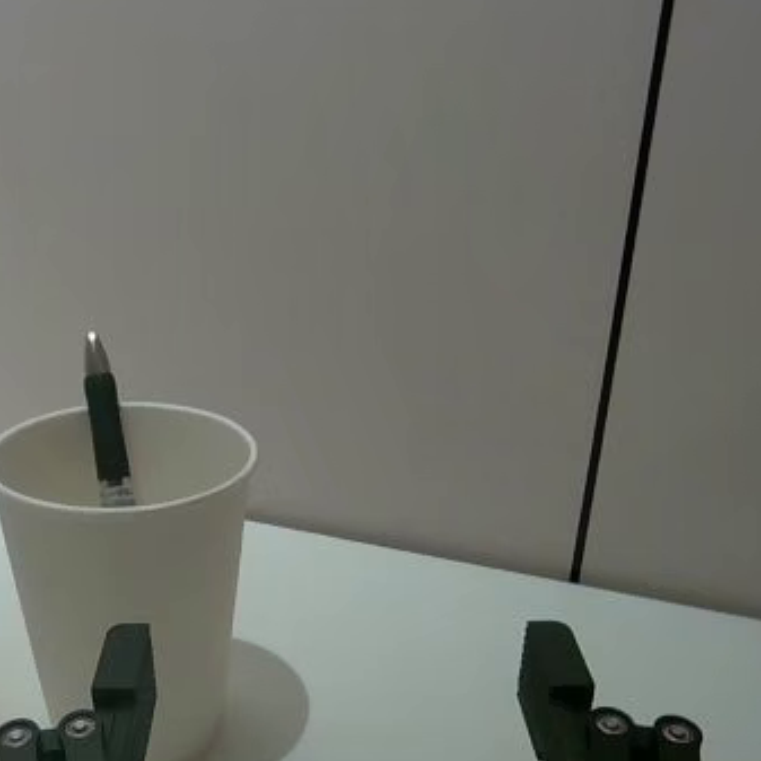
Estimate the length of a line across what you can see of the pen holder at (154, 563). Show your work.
True size ≈ 7.1 cm
Opposite edges: (13, 571), (233, 599)
Apparent size = √((233 - 13)² + (599 - 571)²) = 222 px
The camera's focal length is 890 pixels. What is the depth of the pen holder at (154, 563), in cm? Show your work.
Distance from the camera = focal length · true size / apparent size = 890 · 7.1 / 222 = 28.5 cm
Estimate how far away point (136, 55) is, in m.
0.418
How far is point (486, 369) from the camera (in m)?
0.419
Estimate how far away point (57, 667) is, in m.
0.294
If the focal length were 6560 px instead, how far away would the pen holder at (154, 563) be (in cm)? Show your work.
Distance from the camera = focal length · true size / apparent size = 6560 · 7.1 / 222 = 209.8 cm
